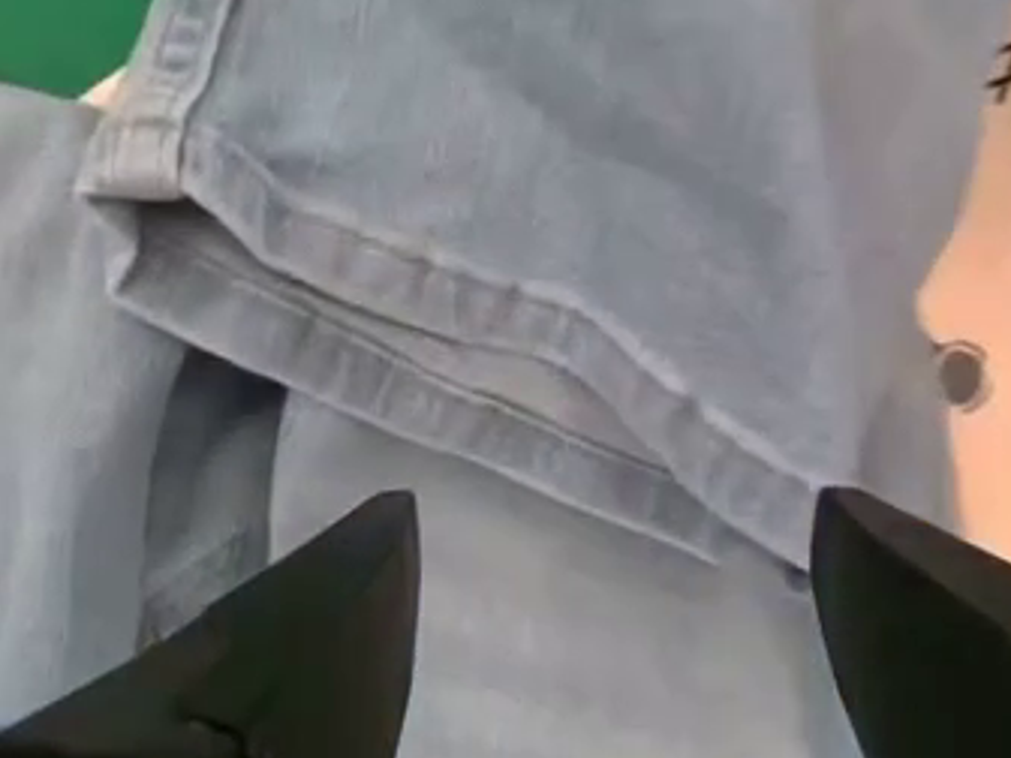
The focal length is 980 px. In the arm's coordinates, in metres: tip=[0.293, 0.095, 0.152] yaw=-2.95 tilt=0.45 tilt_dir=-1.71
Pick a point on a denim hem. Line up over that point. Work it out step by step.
Denim hem: at (461, 359)
Going straight down, the gripper lands at: (486, 504)
Gap right in the picture ≈ -0.007 m
Gap up in the picture ≈ 0.033 m
Picture right, in the arm's axes = (cos(yaw), sin(yaw)) = (cos(-2.95), sin(-2.95)) = (-0.982, -0.190)
Picture up, in the arm's axes = (-sin(yaw), cos(yaw)) = (0.190, -0.982)
Move = gap right × picture right + gap up × picture up = -0.007 × (-0.982, -0.190) + 0.033 × (0.190, -0.982) = (0.013, -0.031) m
New position = tip + move = (0.293, 0.095) + (0.013, -0.031) = (0.306, 0.064) m
Distance to move = √(0.013² + (-0.031)²) = 0.034 m
Lined up before the move (within 0.02 m)? 0.034 ≥ 0.02, so no
